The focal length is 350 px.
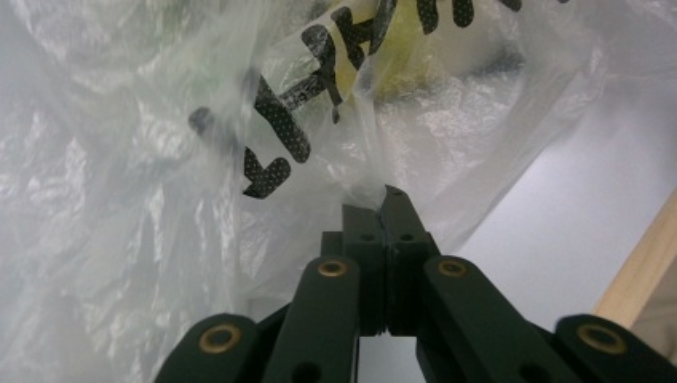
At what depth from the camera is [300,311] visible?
6.0 centimetres

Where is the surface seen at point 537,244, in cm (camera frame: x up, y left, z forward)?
(-2.1, -8.0, 13.9)

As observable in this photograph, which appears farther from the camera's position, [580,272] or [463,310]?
[580,272]

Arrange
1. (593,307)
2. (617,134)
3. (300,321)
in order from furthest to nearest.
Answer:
(617,134)
(593,307)
(300,321)

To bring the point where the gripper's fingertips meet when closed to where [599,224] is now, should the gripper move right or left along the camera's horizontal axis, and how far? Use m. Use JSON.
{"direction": "right", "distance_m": 0.101}

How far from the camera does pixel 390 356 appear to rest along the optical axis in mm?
101

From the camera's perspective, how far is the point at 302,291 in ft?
0.217

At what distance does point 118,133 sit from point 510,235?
6.82 inches

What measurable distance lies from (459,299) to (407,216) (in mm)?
32

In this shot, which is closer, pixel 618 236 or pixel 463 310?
pixel 463 310

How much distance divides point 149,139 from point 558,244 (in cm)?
17.8

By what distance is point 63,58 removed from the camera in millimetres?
153

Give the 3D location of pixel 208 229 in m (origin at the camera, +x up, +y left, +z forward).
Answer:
(-0.015, 0.053, 0.141)

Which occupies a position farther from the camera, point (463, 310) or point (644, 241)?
point (644, 241)

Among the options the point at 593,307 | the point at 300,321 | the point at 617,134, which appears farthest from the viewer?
the point at 617,134

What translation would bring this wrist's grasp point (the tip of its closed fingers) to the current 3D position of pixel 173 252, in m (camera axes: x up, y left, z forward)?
(-0.018, 0.077, 0.028)

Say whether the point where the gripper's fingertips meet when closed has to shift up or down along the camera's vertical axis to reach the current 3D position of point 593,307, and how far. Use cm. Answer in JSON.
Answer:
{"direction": "down", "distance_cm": 3.8}

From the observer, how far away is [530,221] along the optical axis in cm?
14.3

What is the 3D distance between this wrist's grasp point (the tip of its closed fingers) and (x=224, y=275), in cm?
6.4

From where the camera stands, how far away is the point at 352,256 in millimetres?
82

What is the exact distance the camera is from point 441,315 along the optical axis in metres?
0.062

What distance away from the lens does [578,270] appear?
138 mm

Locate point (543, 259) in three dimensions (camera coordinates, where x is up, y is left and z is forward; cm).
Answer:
(-2.7, -8.2, 13.7)

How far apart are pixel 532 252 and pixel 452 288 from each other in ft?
0.304

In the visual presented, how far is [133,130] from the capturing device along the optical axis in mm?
153
